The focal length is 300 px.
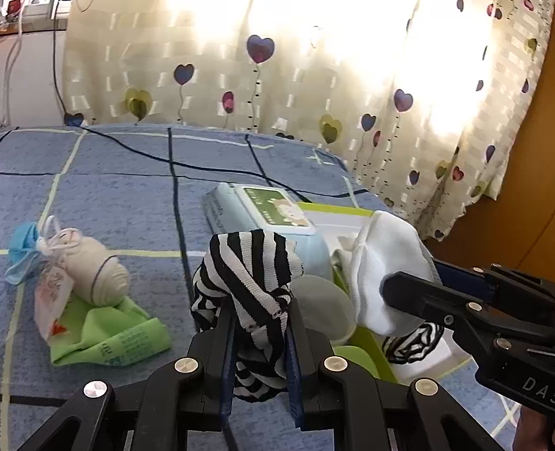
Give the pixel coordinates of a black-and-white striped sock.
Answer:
(254, 275)

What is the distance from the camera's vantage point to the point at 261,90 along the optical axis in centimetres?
63.5

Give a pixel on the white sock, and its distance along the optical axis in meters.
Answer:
(385, 265), 0.150 meters

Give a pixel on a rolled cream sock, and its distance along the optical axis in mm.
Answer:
(98, 275), 200 mm

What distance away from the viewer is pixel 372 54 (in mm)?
606

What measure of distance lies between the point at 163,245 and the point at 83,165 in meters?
0.21

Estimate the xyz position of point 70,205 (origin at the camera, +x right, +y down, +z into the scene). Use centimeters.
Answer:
(-25.2, -2.6, 30.1)

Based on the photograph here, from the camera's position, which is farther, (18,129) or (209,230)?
(18,129)

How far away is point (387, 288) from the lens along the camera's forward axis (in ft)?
0.47

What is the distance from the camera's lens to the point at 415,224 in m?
1.04

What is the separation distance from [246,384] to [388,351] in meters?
0.21

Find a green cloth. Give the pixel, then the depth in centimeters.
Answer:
[108, 338], 18.3 centimeters

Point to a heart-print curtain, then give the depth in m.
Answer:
(307, 52), 0.557 m

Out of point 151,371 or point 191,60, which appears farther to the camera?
point 191,60

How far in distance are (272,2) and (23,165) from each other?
0.57 meters

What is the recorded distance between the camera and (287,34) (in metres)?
0.54

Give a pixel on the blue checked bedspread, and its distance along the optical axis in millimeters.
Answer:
[113,197], 340 millimeters

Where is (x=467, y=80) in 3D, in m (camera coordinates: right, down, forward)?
(0.604, -0.454, 0.716)

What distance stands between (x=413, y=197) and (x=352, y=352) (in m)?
0.85

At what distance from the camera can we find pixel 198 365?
76 millimetres

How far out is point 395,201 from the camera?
3.091 feet

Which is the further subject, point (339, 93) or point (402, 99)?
point (402, 99)

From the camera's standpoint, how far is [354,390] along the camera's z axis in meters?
0.07
